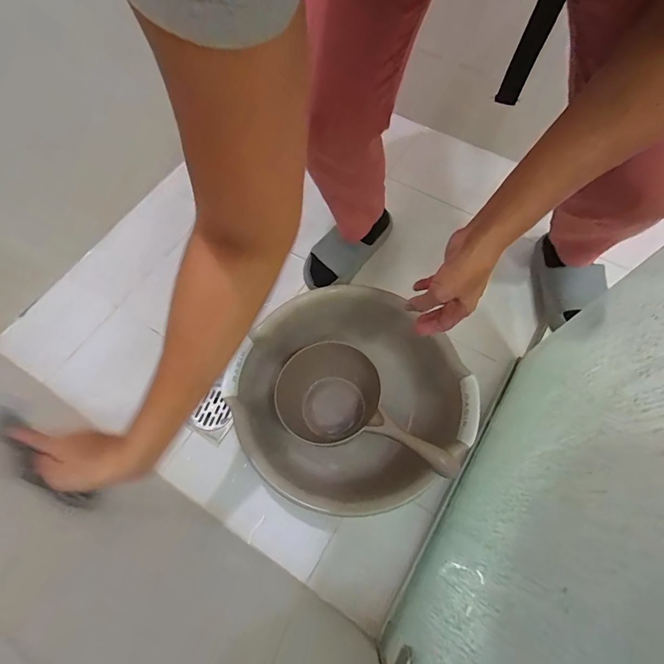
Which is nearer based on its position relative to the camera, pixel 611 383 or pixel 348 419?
pixel 611 383

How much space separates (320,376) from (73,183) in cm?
62.9

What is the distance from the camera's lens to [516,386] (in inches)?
24.22

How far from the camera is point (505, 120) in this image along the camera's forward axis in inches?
30.86

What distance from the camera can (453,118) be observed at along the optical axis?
0.80 metres

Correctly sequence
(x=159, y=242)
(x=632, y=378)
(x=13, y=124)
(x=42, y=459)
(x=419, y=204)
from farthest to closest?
(x=419, y=204)
(x=159, y=242)
(x=13, y=124)
(x=42, y=459)
(x=632, y=378)

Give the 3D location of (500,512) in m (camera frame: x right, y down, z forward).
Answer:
(0.185, 0.199, 0.413)

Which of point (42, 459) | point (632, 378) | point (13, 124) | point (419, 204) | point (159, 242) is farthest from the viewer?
point (419, 204)

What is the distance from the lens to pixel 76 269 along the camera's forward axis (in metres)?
0.82

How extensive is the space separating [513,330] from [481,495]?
1.287 ft

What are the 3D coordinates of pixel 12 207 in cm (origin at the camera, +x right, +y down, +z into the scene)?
(-57.2, -22.4, 67.2)

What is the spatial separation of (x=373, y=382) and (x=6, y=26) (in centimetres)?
77.0

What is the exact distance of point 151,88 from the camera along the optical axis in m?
0.80

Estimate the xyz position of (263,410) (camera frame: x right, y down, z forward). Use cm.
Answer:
(-11.9, 13.6, 65.4)

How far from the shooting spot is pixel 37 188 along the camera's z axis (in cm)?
69.8

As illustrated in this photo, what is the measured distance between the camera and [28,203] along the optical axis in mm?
695

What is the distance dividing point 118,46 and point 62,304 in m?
0.52

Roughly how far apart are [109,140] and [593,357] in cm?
93.1

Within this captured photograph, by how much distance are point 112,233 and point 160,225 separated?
4.37 inches

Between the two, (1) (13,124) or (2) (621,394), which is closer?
(2) (621,394)

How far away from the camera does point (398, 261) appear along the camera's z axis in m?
0.96

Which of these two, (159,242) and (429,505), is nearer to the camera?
(429,505)

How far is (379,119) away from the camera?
0.42 meters
